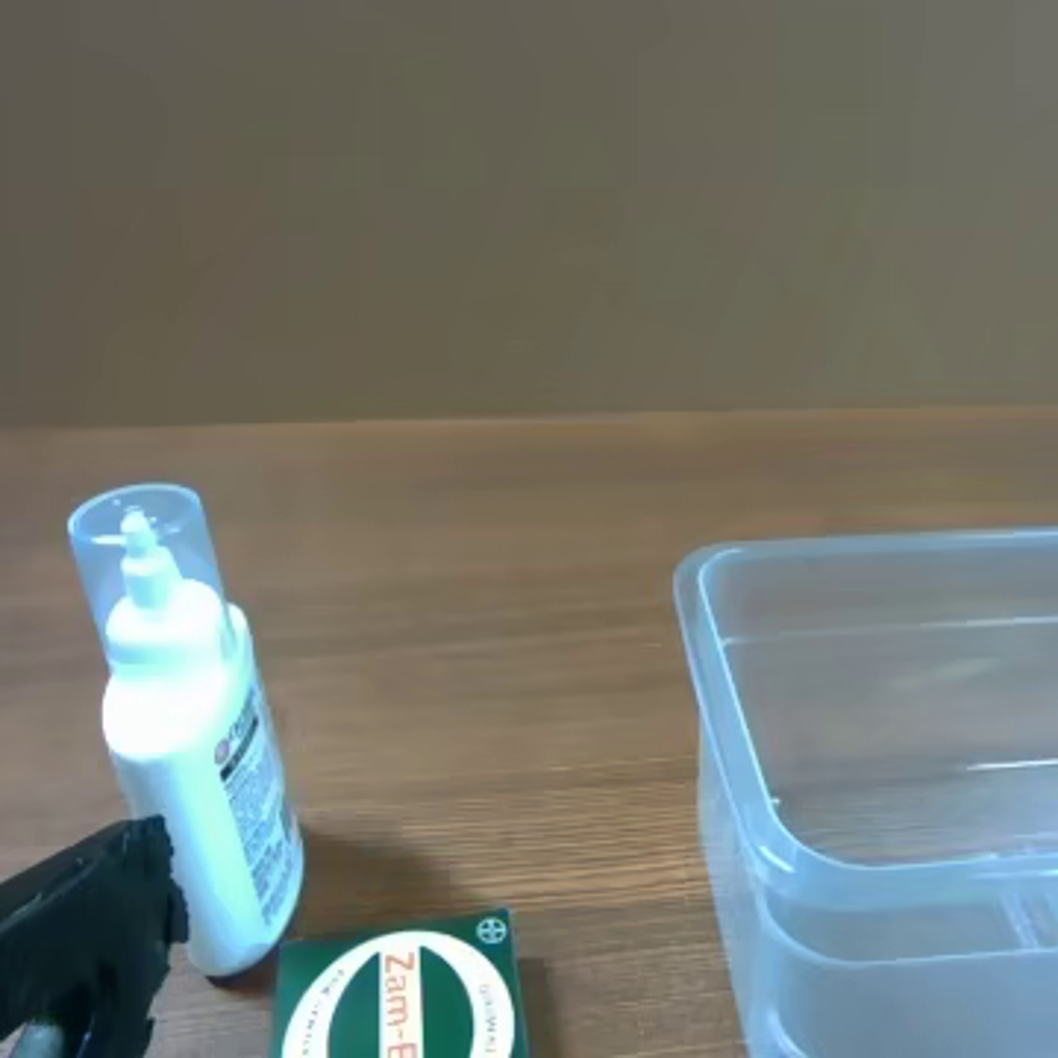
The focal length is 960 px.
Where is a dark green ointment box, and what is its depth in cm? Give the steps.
Location: (392, 994)
Endpoints: (277, 983), (518, 983)
Apparent size = 518 - 277 = 241 px
Real size: about 6.2 cm
Depth = focal length * real size / apparent size = 960 * 6.2 / 241 = 24.7 cm
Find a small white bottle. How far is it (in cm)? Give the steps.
Location: (189, 739)
Endpoints: (110, 747), (267, 708)
Apparent size = sqrt((267 - 110)^2 + (747 - 708)^2) = 162 px
Real size: about 3.9 cm
Depth = focal length * real size / apparent size = 960 * 3.9 / 162 = 23.1 cm
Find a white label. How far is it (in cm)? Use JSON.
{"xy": [248, 747], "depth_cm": 24.9}
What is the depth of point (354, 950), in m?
0.250
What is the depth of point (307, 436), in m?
0.580
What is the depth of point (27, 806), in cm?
32.3
